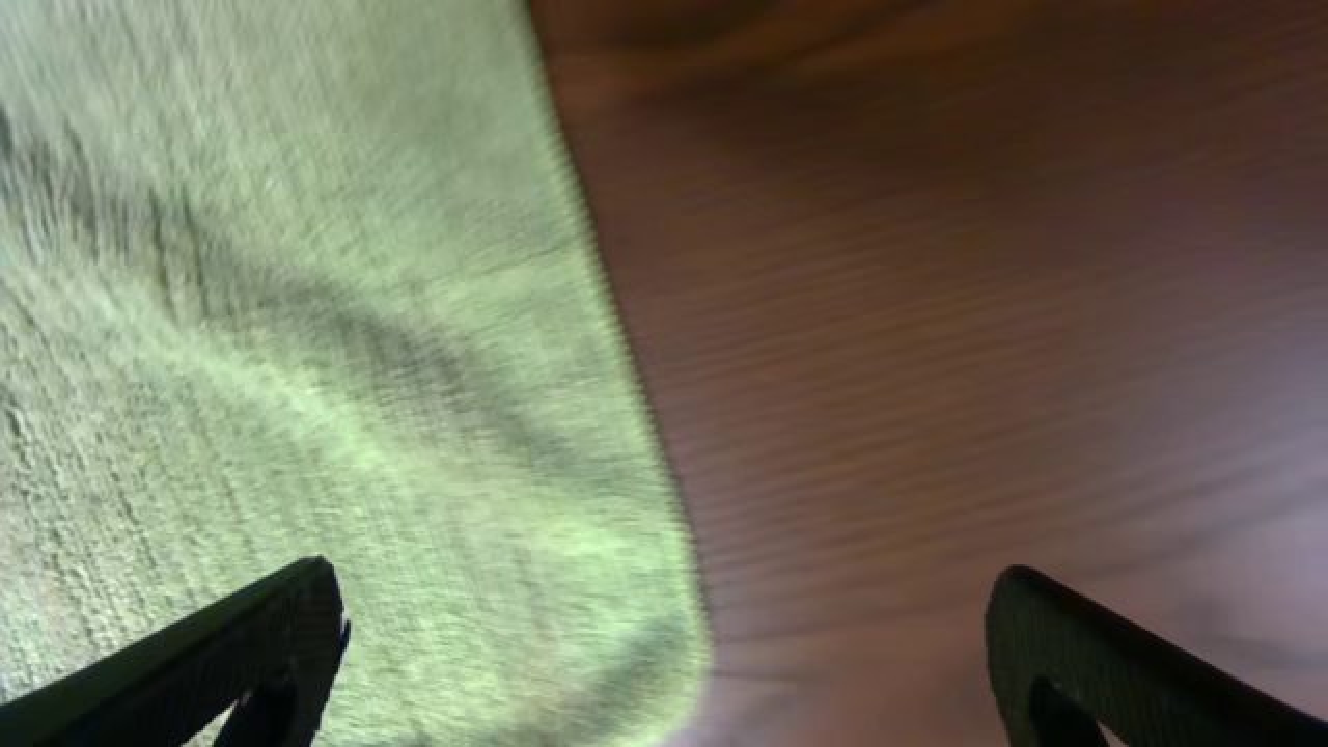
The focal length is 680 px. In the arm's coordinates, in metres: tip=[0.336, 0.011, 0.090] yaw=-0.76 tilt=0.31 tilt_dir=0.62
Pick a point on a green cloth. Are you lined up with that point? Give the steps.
Green cloth: at (320, 376)
Going straight down, the gripper lands at: (637, 448)
Gap right in the picture ≈ -0.089 m
Gap up in the picture ≈ 0.021 m
Picture right, in the arm's axes = (cos(yaw), sin(yaw)) = (cos(-0.76), sin(-0.76)) = (0.725, -0.689)
Picture up, in the arm's axes = (-sin(yaw), cos(yaw)) = (0.689, 0.725)
Move = gap right · picture right + gap up · picture up = -0.089 · (0.725, -0.689) + 0.021 · (0.689, 0.725) = (-0.050, 0.077) m
New position = tip + move = (0.336, 0.011) + (-0.050, 0.077) = (0.286, 0.088) m
Distance to move = √((-0.050)² + 0.077²) = 0.092 m
Lined up (within 0.02 m)? 0.092 ≥ 0.02, so no
